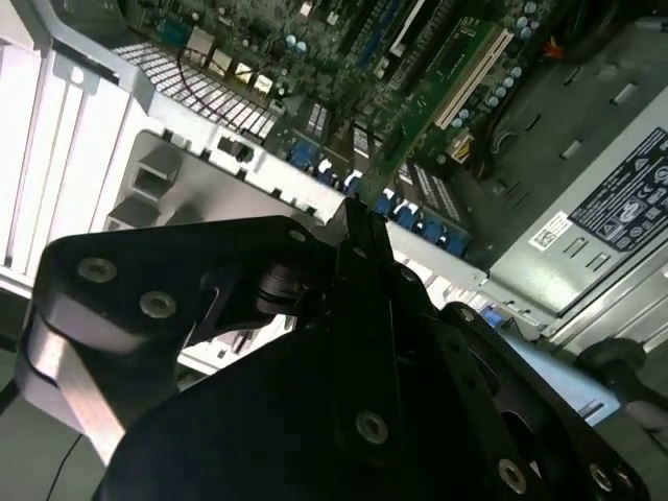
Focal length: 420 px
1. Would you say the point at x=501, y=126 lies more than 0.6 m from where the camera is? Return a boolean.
False
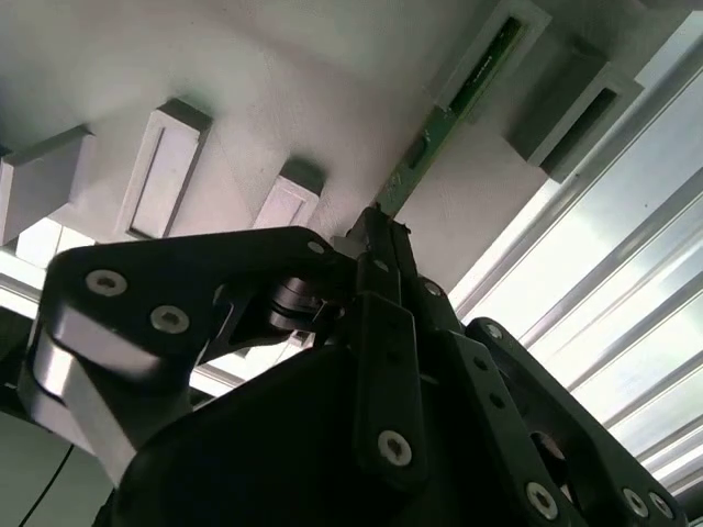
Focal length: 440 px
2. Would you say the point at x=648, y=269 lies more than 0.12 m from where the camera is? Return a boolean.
True
